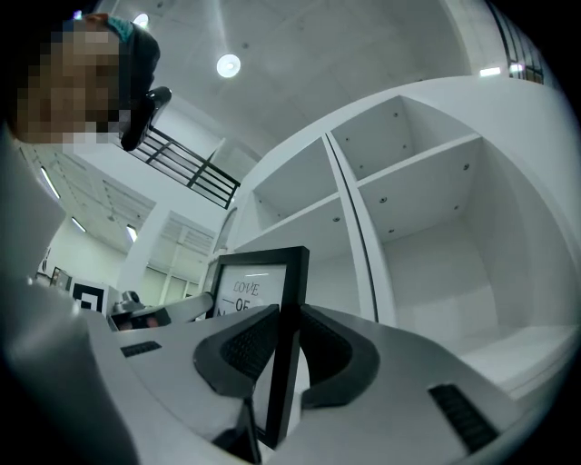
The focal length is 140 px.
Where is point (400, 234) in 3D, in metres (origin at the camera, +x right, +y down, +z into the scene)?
(0.299, -0.006, 0.312)

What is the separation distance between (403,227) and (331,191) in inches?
14.03

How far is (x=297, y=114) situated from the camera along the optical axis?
307.3 centimetres

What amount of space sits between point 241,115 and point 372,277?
4611 millimetres

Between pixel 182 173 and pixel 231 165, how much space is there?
5.121ft

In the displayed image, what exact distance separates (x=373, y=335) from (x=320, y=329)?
0.113ft

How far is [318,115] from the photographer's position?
3077 mm

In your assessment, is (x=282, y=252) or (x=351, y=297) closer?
(x=282, y=252)

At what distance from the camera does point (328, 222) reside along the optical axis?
0.954 feet

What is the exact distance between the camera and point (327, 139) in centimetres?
34.3

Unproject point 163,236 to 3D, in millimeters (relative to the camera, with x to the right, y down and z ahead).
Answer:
(-2452, -10, 2106)

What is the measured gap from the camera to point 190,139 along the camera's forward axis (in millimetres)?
2321

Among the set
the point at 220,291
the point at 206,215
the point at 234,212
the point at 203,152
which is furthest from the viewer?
the point at 203,152

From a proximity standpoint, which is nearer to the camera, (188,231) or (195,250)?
(188,231)

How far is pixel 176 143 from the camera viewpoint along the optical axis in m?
1.914

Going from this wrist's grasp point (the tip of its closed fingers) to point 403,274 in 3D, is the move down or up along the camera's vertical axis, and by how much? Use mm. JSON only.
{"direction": "down", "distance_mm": 43}

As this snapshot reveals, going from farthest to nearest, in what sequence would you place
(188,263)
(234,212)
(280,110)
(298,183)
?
(188,263)
(280,110)
(234,212)
(298,183)

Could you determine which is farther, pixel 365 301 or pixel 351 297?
pixel 351 297

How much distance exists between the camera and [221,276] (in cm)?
15.9

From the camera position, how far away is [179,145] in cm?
196.1

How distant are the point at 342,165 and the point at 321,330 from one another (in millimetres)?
280

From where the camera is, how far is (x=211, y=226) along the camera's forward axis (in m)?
1.877

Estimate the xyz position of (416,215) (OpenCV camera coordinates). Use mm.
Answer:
(283, -48, 243)

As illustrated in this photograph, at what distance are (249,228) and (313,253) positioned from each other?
0.282 m

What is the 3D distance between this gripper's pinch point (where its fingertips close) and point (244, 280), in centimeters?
5.4

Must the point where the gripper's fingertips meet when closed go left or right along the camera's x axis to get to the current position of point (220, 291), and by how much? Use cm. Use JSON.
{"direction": "left", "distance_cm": 8.0}

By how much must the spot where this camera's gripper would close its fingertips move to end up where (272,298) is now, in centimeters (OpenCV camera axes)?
(-0.9, 0.4, 1.4)
